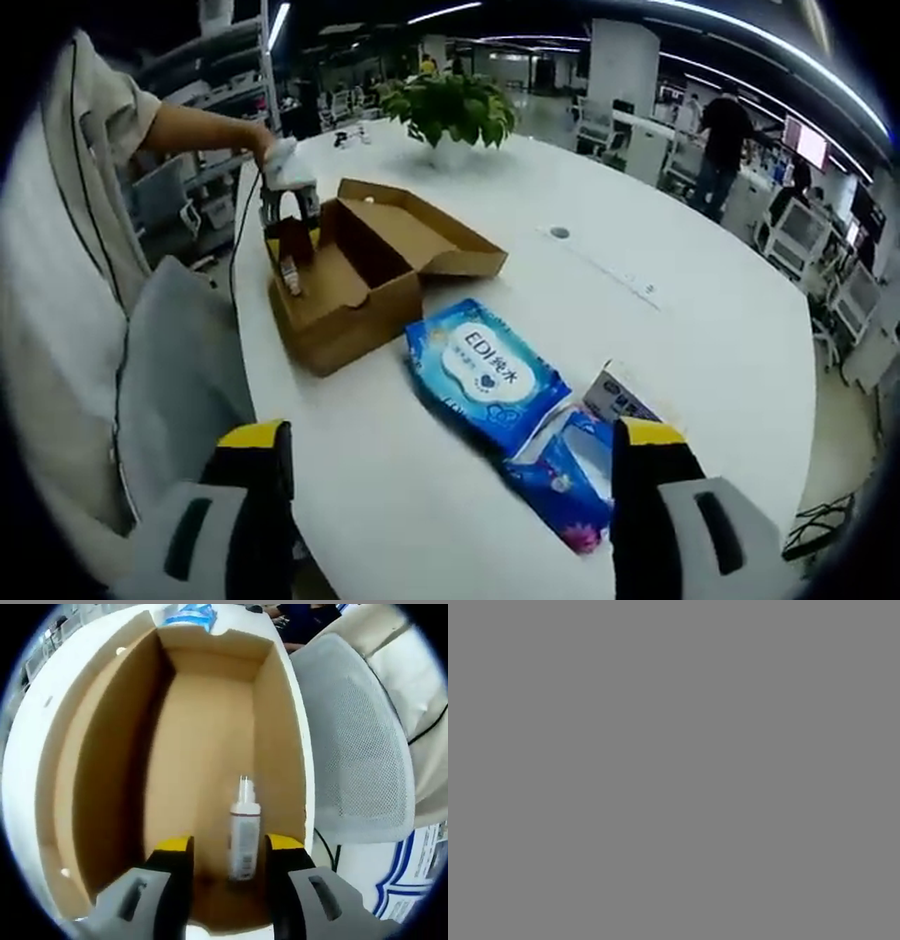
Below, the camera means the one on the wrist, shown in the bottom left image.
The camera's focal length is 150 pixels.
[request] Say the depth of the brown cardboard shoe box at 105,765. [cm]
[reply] 9 cm
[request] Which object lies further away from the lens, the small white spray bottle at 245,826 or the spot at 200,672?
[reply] the spot at 200,672
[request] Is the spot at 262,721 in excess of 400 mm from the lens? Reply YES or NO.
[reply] NO
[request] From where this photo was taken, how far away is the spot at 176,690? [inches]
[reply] 7 in
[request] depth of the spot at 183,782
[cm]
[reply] 16 cm
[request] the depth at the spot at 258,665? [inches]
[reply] 7 in
